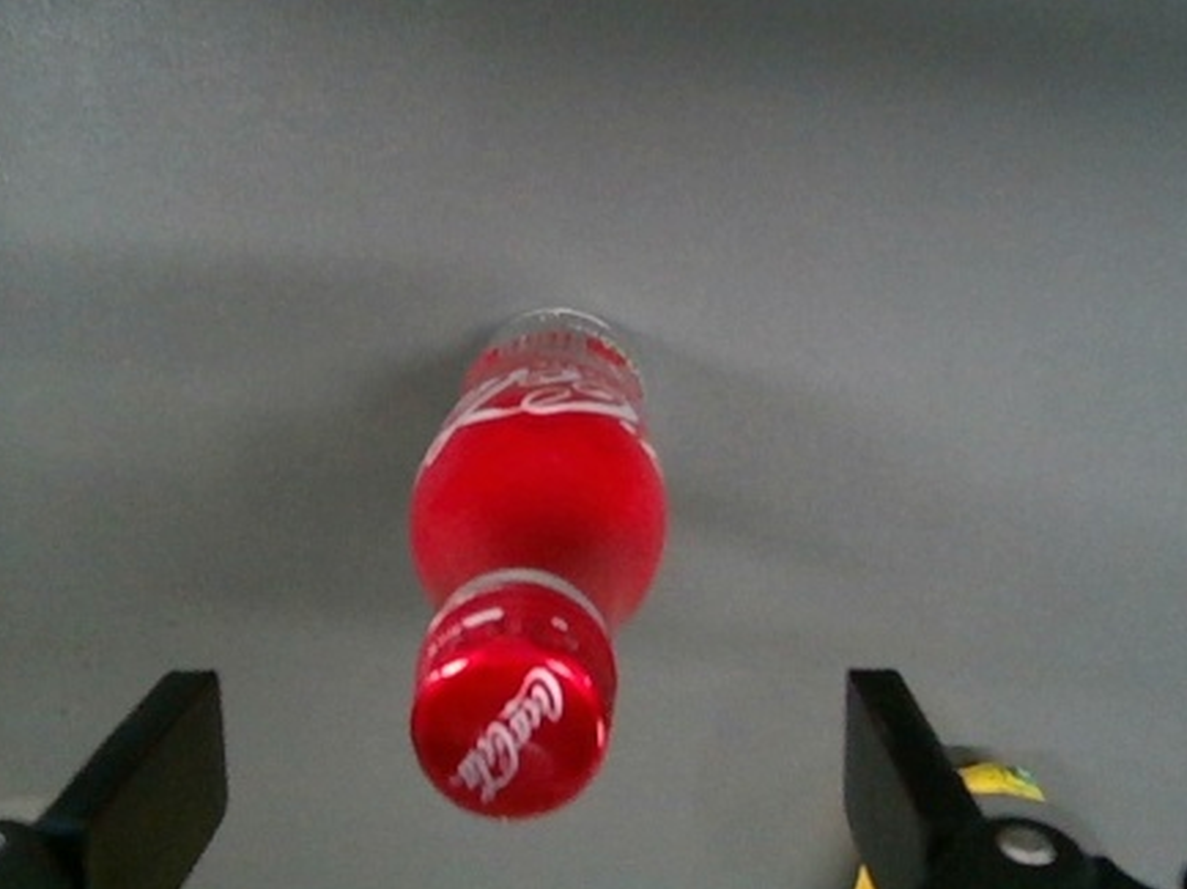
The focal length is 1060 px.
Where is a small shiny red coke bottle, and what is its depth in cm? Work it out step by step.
Position in the image: (541, 498)
Edges: (418, 563), (656, 563)
Apparent span = 656 - 418 = 238 px
True span ≈ 4.2 cm
Distance from the camera = focal length · true span / apparent span = 1060 · 4.2 / 238 = 18.7 cm
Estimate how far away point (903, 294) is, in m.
0.31
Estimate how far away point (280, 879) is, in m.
0.34
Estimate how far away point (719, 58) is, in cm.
30.0
